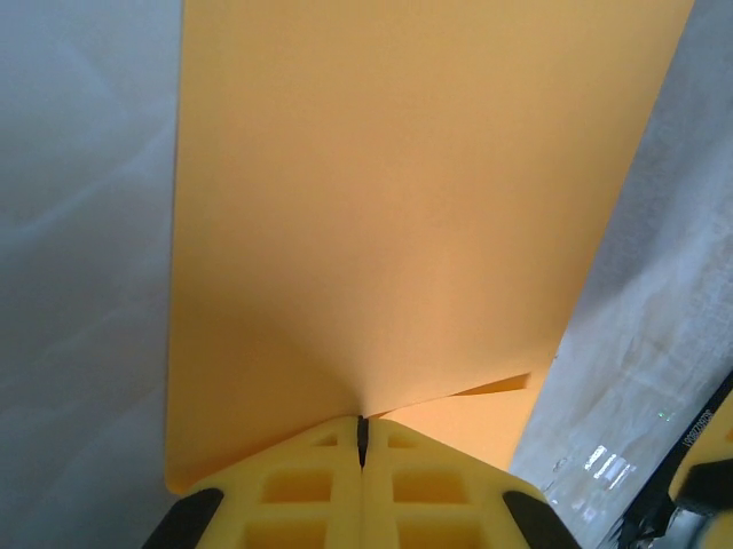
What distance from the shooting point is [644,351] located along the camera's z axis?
203 millimetres

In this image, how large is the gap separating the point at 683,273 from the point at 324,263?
195 millimetres

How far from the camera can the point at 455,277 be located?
3.88 inches

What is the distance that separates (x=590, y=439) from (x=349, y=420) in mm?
159

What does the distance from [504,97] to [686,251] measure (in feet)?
0.506

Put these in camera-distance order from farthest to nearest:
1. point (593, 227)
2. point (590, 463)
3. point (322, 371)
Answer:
1. point (590, 463)
2. point (593, 227)
3. point (322, 371)

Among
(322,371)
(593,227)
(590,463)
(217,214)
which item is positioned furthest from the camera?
(590,463)

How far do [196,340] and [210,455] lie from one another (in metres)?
0.022

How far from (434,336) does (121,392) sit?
0.207 feet

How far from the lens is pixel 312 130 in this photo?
6.5 centimetres

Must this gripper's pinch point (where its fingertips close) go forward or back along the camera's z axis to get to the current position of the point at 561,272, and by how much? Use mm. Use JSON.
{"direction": "forward", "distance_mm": 35}

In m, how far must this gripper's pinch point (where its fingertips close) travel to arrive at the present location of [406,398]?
0.014

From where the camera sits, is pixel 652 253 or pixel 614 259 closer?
pixel 614 259

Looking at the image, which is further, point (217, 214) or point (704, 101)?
point (704, 101)

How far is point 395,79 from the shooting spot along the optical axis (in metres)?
0.071

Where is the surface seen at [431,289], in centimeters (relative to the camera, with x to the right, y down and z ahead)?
(1.5, 0.2, 9.5)

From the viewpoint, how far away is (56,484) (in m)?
0.060

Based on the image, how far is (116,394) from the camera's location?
0.200 ft

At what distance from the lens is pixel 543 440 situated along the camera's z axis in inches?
6.46

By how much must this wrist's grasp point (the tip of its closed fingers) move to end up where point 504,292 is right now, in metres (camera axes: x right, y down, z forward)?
(0.036, -0.031, 0.019)

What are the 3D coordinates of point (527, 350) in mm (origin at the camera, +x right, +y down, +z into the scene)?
(49, 21, 132)

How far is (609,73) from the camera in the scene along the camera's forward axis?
0.109m

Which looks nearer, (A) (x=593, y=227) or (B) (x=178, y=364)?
(B) (x=178, y=364)

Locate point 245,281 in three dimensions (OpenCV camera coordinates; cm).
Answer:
(-1.7, 0.1, 6.7)

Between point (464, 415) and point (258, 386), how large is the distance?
6.7 centimetres

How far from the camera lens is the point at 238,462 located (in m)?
0.072

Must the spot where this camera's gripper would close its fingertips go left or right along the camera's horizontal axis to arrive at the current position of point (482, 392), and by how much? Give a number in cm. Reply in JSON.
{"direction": "right", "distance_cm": 3.3}
